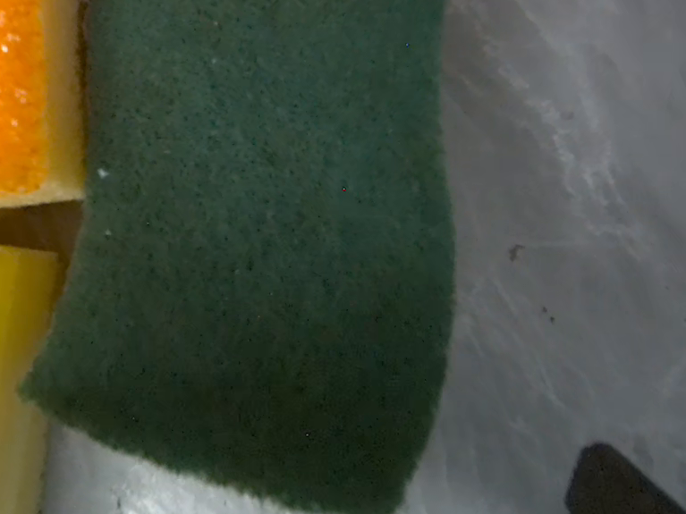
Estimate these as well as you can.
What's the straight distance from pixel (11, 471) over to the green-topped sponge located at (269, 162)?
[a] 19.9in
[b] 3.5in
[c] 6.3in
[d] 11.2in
b
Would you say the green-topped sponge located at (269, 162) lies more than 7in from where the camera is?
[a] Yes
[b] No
b
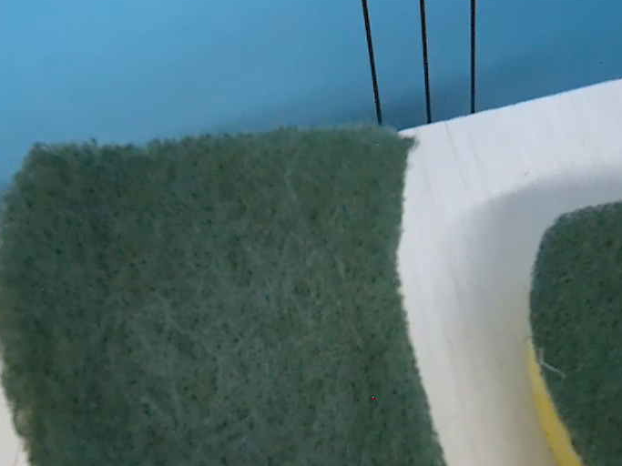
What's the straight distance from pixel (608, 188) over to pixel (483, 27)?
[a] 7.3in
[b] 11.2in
b
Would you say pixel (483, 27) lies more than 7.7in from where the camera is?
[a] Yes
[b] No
a
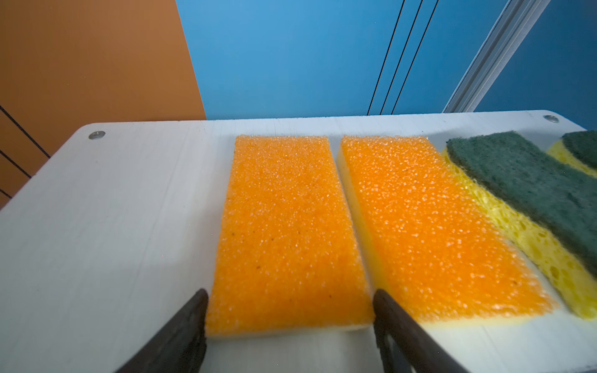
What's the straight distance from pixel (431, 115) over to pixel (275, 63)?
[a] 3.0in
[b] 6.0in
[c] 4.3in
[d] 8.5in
d
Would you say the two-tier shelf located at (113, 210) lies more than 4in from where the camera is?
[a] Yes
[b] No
a
